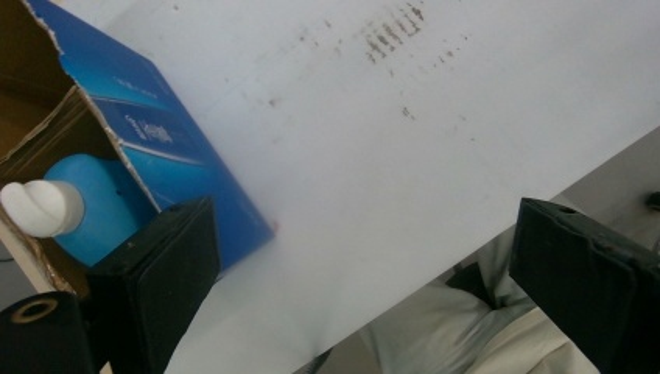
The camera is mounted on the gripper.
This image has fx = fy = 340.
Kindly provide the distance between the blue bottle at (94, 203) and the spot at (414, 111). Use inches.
The distance is about 11.5 inches.
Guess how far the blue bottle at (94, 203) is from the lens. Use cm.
About 20.9 centimetres.
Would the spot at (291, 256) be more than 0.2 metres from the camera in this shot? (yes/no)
yes
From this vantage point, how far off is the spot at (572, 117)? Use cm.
Depth: 34.3 centimetres.
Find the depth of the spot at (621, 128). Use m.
Roughly 0.339 metres.
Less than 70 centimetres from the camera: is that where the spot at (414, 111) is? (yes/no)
yes
